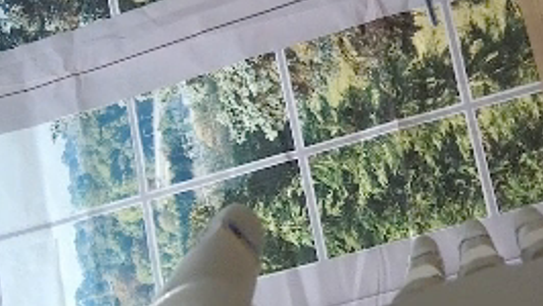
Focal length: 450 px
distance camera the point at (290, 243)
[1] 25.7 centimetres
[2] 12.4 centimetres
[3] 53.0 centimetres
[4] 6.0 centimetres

3

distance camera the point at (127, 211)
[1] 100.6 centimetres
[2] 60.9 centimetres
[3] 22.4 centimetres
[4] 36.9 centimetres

2

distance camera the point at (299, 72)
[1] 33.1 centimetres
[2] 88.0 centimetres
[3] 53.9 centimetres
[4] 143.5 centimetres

3

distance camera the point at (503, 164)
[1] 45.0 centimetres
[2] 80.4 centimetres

1

